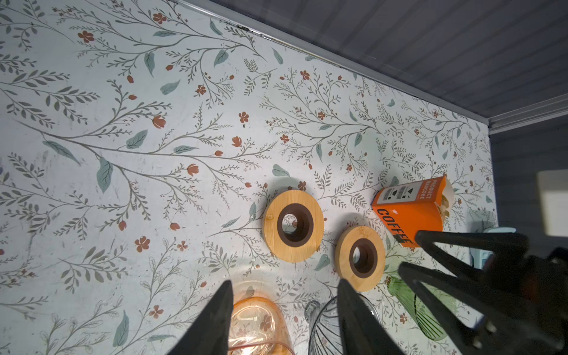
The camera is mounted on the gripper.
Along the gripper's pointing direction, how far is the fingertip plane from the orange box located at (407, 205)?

The orange box located at (407, 205) is 20.8 centimeters ahead.

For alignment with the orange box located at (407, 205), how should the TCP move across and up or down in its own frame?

The sideways and vertical offset from the gripper's axis to the orange box located at (407, 205) is 20.4 centimeters right and 9.5 centimeters down.

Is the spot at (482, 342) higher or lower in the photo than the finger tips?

In the photo, the spot at (482, 342) appears lower than the finger tips.

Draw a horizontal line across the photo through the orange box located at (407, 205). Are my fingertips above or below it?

The fingertips appear below the orange box located at (407, 205) in the photo.

